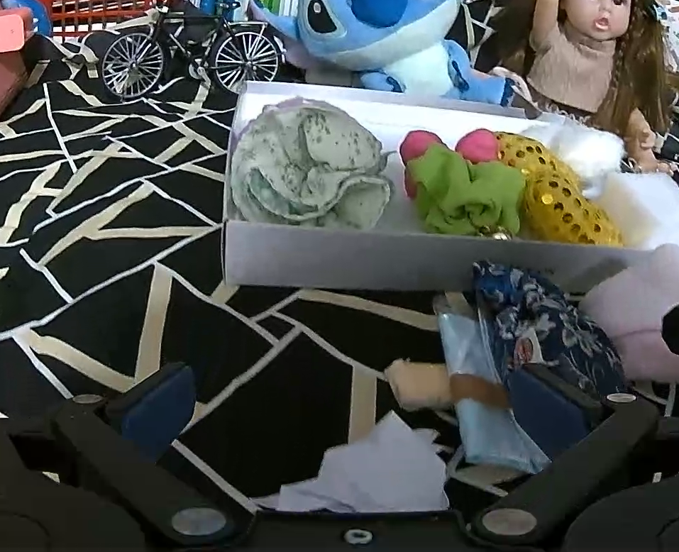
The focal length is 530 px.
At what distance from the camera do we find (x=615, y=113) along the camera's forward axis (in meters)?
0.47

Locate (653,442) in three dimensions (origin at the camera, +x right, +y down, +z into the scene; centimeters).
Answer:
(5.5, 3.1, 7.9)

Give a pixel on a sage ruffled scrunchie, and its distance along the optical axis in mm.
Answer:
[308,177], 260 mm

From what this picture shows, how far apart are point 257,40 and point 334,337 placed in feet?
1.14

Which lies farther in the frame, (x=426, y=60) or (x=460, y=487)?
(x=426, y=60)

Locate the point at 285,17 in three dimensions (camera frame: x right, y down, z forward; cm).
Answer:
(-5.2, -24.2, 45.4)

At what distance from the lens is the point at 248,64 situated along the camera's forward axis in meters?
0.47

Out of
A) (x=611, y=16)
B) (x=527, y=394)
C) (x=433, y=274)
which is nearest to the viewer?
(x=527, y=394)

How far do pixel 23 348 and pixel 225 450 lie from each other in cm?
9.9

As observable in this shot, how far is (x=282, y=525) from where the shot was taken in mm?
63

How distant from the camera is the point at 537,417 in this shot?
0.12 meters

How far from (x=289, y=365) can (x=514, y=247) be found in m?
0.12

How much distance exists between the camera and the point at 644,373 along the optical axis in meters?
0.21

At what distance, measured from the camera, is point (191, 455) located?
0.17 m

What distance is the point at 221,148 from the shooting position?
373 millimetres

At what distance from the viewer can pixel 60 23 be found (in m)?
0.44

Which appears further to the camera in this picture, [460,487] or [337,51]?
[337,51]

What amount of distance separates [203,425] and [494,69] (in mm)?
476
